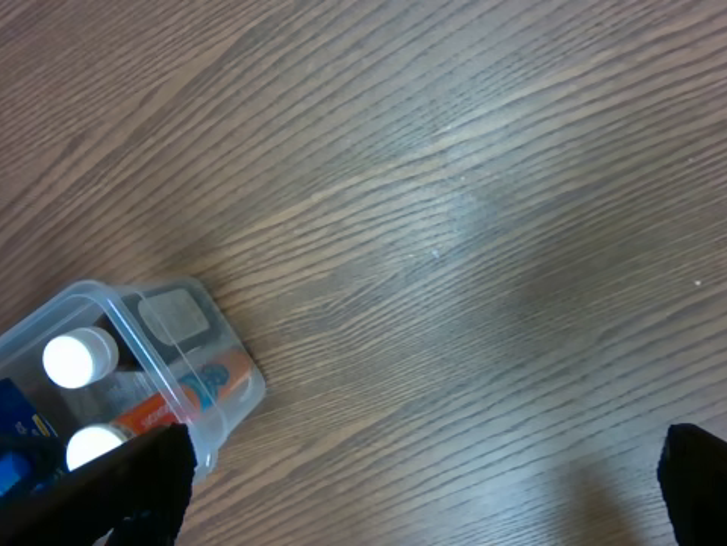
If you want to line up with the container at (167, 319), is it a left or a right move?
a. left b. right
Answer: a
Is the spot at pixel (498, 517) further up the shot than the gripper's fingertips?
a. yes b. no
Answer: b
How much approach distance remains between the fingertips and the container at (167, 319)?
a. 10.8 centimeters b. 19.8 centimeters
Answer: b
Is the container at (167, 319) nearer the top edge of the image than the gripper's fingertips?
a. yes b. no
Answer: a
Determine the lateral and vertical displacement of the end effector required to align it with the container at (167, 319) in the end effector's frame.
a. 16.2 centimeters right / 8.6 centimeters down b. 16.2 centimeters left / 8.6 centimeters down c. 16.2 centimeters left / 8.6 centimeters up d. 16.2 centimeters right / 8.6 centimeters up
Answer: b
